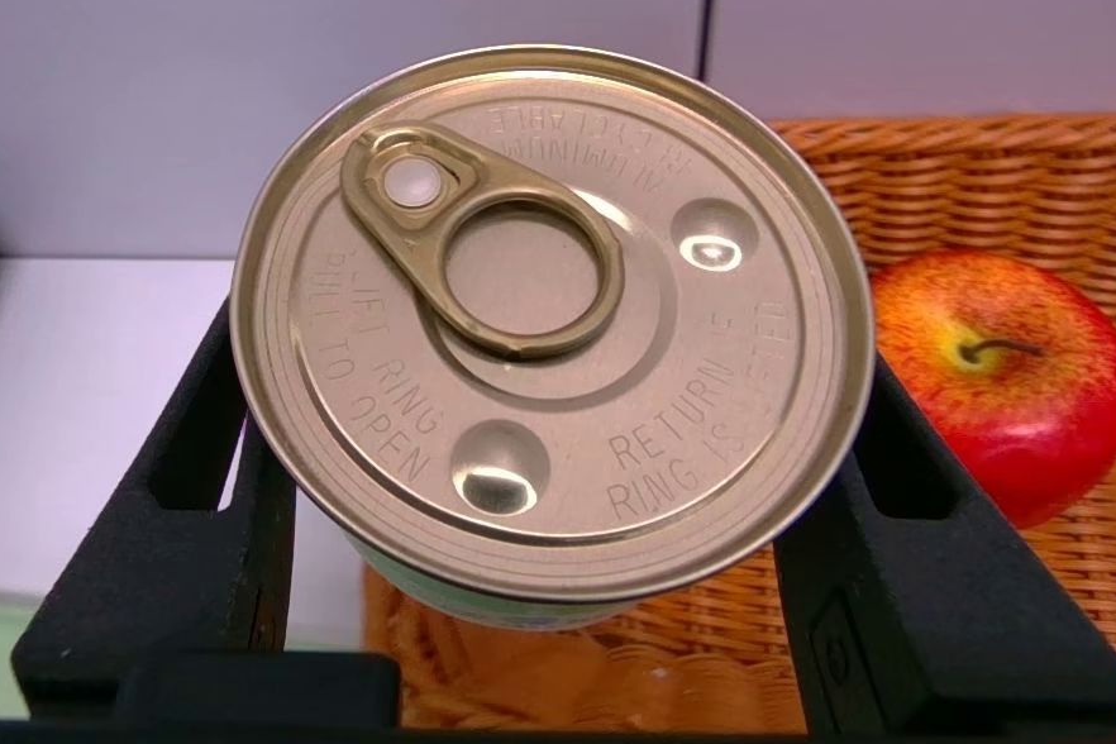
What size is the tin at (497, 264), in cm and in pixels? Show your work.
Physical size ≈ 7.0 cm
Edge pixels: (346, 100), (757, 548)
Size in pixels = sqrt((757 - 346)^2 + (548 - 100)^2) = 608 px
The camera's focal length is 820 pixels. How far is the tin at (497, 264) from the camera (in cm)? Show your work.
Distance from the camera = focal length * physical size / size in pixels = 820 * 7.0 / 608 = 9.4 cm
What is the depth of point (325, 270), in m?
0.094
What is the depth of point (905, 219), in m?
0.272
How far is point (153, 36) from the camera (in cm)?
28.1
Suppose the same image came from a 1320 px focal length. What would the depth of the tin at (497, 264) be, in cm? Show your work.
Distance from the camera = focal length * physical size / size in pixels = 1320 * 7.0 / 608 = 15.2 cm
